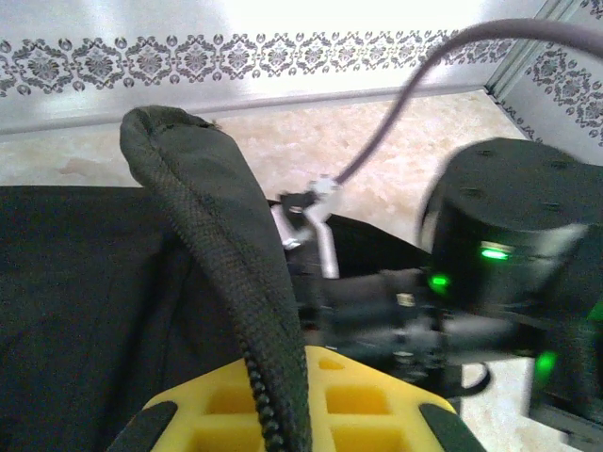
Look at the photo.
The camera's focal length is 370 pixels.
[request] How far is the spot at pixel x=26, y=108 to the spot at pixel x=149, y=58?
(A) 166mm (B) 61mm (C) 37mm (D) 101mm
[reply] A
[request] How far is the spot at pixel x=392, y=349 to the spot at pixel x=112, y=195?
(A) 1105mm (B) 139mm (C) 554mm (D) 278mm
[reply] D
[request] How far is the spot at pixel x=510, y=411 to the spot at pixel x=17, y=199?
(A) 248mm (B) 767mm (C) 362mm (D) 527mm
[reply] D
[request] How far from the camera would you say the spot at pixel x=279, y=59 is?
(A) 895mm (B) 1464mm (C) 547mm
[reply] C
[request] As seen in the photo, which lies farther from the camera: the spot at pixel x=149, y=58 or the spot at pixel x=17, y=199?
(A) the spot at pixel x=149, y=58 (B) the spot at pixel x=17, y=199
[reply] A
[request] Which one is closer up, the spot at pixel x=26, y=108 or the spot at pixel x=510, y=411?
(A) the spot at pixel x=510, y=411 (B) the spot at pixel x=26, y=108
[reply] A
